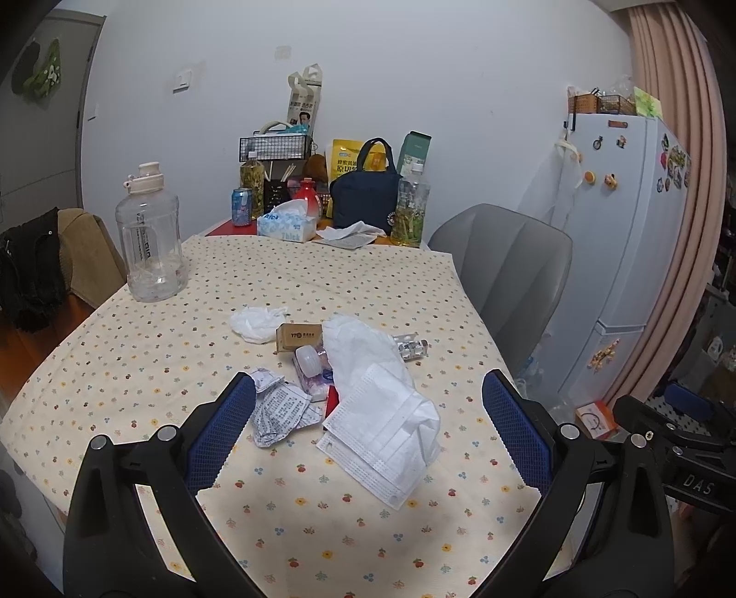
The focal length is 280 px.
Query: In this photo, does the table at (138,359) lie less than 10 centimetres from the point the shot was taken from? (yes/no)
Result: no
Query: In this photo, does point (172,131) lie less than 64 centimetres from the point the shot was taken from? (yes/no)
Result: no
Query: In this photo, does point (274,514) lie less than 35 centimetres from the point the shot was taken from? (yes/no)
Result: yes
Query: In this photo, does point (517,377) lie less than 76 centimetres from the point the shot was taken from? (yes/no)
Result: no
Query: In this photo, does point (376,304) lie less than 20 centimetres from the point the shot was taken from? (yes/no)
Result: no
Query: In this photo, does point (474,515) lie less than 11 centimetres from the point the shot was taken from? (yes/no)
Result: no
